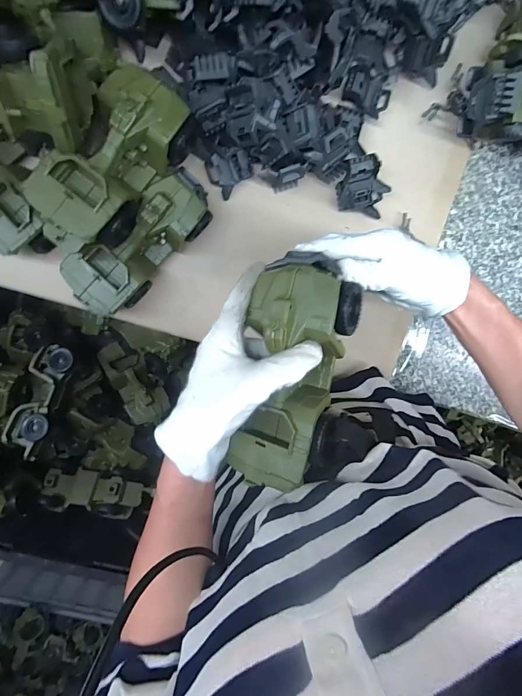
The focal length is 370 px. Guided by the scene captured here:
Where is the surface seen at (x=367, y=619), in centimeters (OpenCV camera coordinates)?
(5.3, 13.5, 18.1)

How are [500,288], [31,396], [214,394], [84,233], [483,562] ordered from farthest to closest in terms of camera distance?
[31,396], [500,288], [84,233], [214,394], [483,562]

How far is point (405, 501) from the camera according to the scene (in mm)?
236

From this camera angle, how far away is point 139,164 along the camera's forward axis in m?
0.387

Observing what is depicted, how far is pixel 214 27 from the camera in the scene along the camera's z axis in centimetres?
37.6

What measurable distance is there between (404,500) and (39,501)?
658 mm

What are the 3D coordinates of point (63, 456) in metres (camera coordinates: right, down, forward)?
(-0.379, 0.207, 0.700)

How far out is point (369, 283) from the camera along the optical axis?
0.320 meters

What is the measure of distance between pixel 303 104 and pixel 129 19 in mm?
189

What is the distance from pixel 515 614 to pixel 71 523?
708 millimetres

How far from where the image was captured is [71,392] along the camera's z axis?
26.68 inches

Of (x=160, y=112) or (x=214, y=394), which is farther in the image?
(x=160, y=112)

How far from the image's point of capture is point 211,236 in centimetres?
47.8

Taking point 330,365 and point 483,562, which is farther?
point 330,365

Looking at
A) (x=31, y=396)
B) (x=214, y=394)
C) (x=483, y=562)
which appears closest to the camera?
(x=483, y=562)

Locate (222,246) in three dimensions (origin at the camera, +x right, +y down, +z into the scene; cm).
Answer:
(-5.0, -13.4, 48.3)

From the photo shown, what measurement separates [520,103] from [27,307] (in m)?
0.765

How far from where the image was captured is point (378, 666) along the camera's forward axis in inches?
6.39

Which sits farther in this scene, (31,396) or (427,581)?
(31,396)

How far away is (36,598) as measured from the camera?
109.5cm

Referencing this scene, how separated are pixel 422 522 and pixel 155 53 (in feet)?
1.816

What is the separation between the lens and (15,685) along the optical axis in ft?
3.437

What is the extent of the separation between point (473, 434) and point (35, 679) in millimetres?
1428
